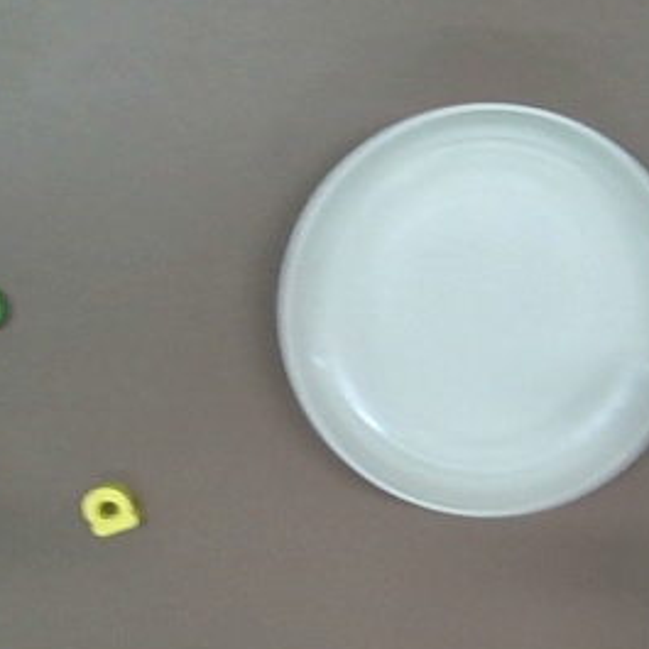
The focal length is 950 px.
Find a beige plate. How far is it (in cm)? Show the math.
Location: (491, 307)
Edge pixels: (489, 104), (489, 517)
Apparent size = 517 - 104 = 413 px
True size ≈ 20.1 cm
Depth = focal length * true size / apparent size = 950 * 20.1 / 413 = 46.2 cm
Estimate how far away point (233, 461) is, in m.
0.499
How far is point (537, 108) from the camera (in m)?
0.451
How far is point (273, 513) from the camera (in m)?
0.506
